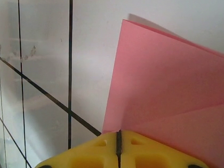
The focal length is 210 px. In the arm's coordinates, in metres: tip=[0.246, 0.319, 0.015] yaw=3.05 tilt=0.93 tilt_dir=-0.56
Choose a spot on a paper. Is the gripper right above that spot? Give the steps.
Paper: pixel (200, 95)
Spot straight below the gripper: (129, 139)
Error right in the picture ≈ 0.035 m
Error up in the picture ≈ 0.026 m
Picture right, in the arm's axes = (cos(yaw), sin(yaw)) = (cos(3.05), sin(3.05)) = (-0.996, 0.091)
Picture up, in the arm's axes = (-sin(yaw), cos(yaw)) = (-0.091, -0.996)
Move = error right × picture right + error up × picture up = 0.035 × (-0.996, 0.091) + 0.026 × (-0.091, -0.996) = (-0.037, -0.023) m
Target = tip + move = (0.246, 0.319) + (-0.037, -0.023) = (0.209, 0.296) m
Length of the move = √((-0.037)² + (-0.023)²) = 0.044 m
Lined up (within 0.02 m)? 0.044 ≥ 0.02, so no
